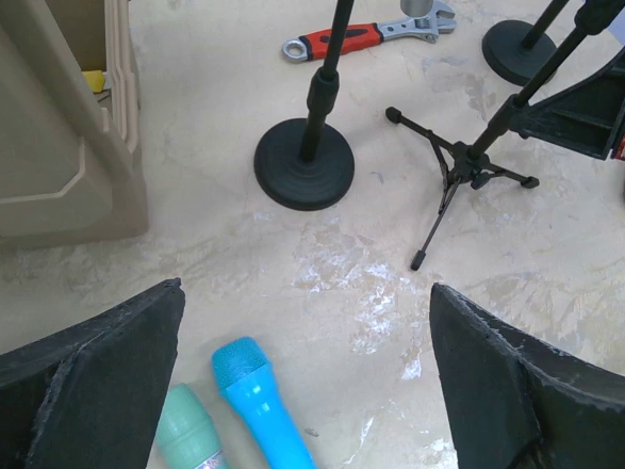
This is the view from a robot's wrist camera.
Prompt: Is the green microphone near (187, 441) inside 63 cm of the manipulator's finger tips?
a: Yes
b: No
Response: a

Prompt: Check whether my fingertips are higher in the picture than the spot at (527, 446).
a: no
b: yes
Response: b

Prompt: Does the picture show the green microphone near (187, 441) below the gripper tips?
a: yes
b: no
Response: a

